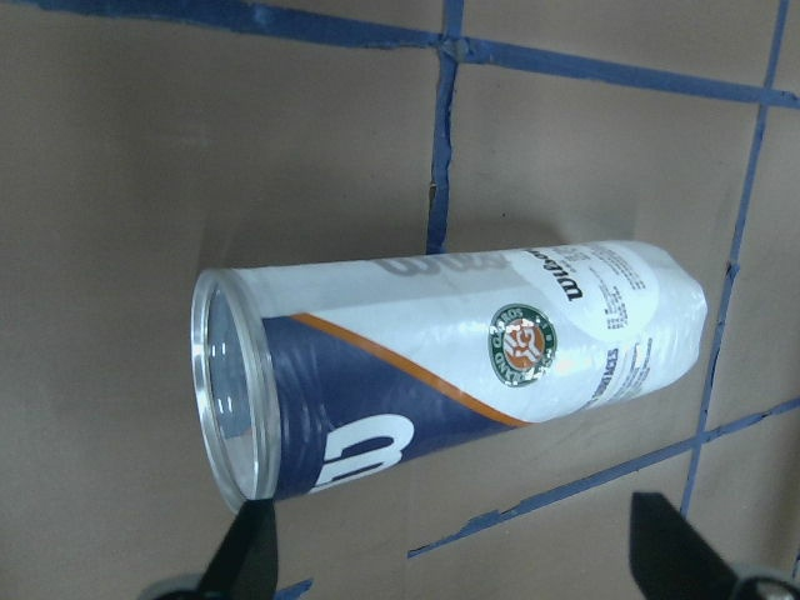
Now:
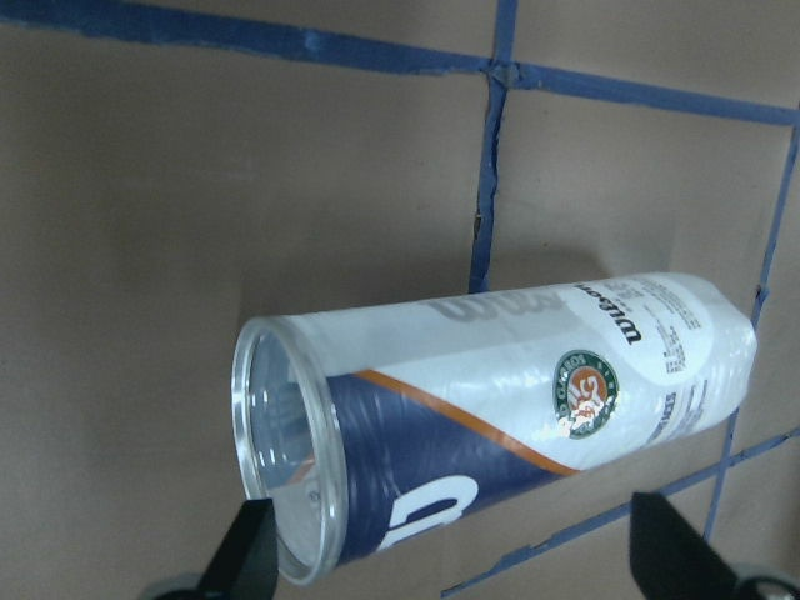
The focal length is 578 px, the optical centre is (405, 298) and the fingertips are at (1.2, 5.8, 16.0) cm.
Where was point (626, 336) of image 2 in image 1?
[567, 293]
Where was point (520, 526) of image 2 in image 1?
[487, 490]
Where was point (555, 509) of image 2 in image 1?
[523, 475]
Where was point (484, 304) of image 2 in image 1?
[428, 262]
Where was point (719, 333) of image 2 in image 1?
[665, 294]
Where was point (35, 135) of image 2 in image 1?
out of view
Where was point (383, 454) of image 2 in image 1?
[315, 390]
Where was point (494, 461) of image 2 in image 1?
[429, 403]
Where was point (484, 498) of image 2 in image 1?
[423, 440]
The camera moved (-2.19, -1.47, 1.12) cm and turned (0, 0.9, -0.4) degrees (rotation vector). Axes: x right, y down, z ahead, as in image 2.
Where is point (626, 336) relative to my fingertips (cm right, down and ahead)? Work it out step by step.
Match in image 1: (567, 293)
Lens distortion: small
Corrected for the turn = (567, 293) rotated by (0, -0.9, 0.4) degrees = (557, 294)
Disparity in x = 557 − 626 = -69 px
Pixels from centre = 557 − 405 = 152 px
Depth = (focal length × move right − pixels from centre × move ahead) / disparity = (578 × (-2.19) − 152 × 1.12) / (-69) = (-1265.82 − 170.24) / (-69) = -1436.06 / (-69) = 20.8 cm
Right of the camera = (x − centre x) × depth / focal length = (626 − 405) × 20.8 / 578 = 8.0 cm
Down from the camera = (y − centre y) × depth / focal length = (336 − 298) × 20.8 / 578 = 1.4 cm
From the fingertips = (right, down, depth) − fingertips = (8.0, 1.4, 20.8) − (1.2, 5.8, 16.0) = (6.8, -4.4, 4.8) cm
Is that point where the fingertips would close? no
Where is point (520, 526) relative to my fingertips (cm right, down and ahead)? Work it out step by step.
Match in image 1: (487, 490)
Lens distortion: small
Corrected for the turn = (487, 490) rotated by (0, -0.9, 0.4) degrees = (476, 490)
Disparity in x = 476 − 520 = -44 px
Pixels from centre = 476 − 405 = 71 px
Depth = (focal length × move right − pixels from centre × move ahead) / disparity = (578 × (-2.19) − 71 × 1.12) / (-44) = (-1265.82 − 79.52) / (-44) = -1345.34 / (-44) = 30.6 cm
Right of the camera = (x − centre x) × depth / focal length = (520 − 405) × 30.6 / 578 = 6.1 cm
Down from the camera = (y − centre y) × depth / focal length = (526 − 298) × 30.6 / 578 = 12.1 cm
From the fingertips = (right, down, depth) − fingertips = (6.1, 12.1, 30.6) − (1.2, 5.8, 16.0) = (4.9, 6.3, 14.6) cm
Is that point where the fingertips would close? no
